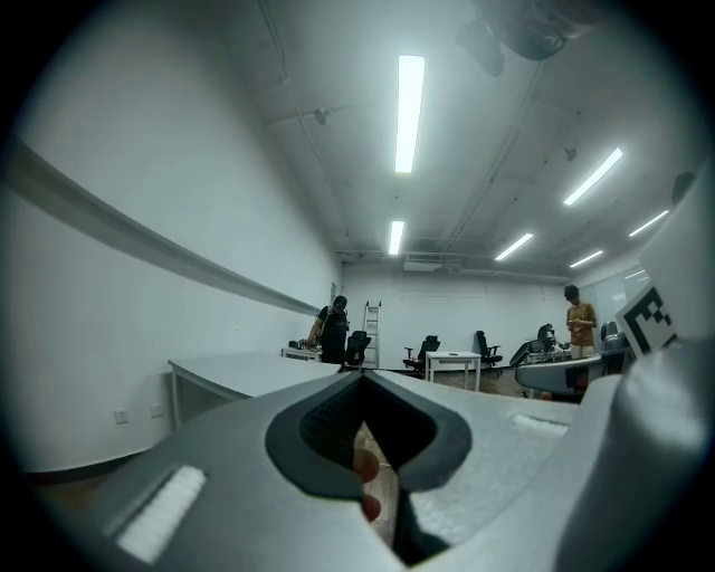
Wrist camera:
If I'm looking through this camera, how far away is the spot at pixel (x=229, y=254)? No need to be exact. About 1.1 m
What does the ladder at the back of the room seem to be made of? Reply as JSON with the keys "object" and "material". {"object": "ladder", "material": "metal"}
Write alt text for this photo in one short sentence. Fisheye view past a gripper into a white-walled room with tables, office chairs, a ladder and two people standing.
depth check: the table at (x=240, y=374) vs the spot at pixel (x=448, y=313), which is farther The spot at pixel (x=448, y=313)
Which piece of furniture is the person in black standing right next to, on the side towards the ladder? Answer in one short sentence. The person in black is standing next to a black office chair.
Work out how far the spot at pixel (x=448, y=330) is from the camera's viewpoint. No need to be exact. About 4.1 m
